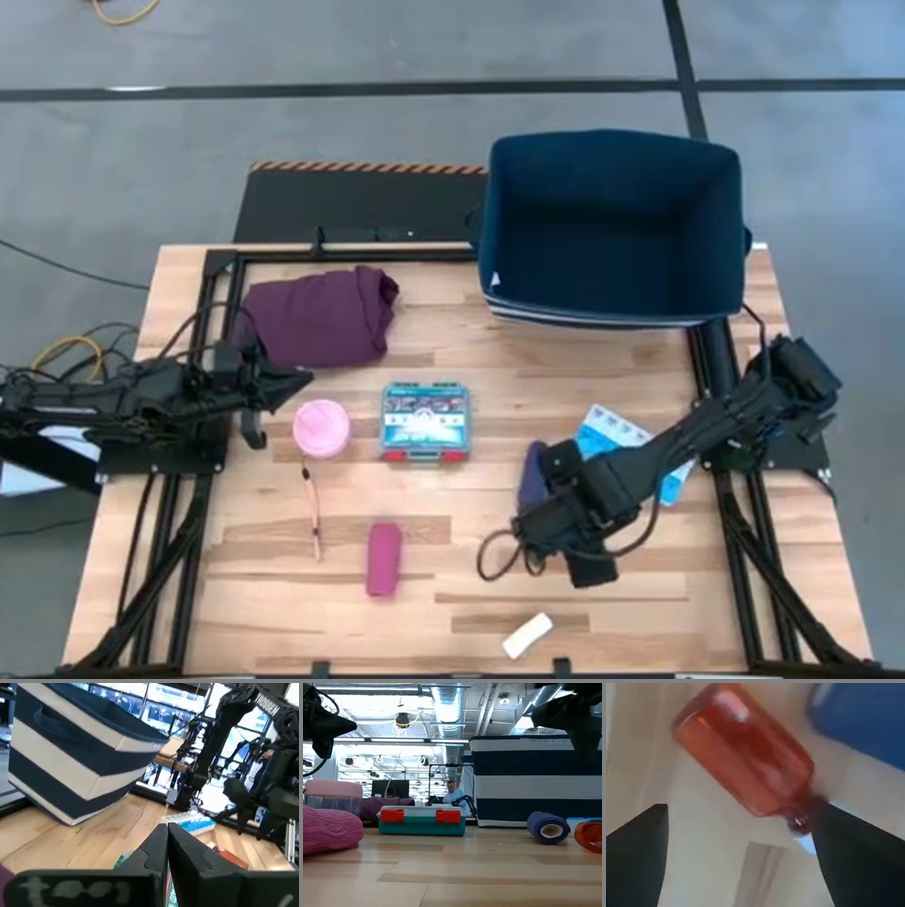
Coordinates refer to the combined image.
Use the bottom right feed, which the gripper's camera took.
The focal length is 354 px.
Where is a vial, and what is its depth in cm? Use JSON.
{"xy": [746, 759], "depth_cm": 16.7}
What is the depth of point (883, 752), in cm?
16.0
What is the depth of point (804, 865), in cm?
21.5
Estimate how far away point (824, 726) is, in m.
0.16
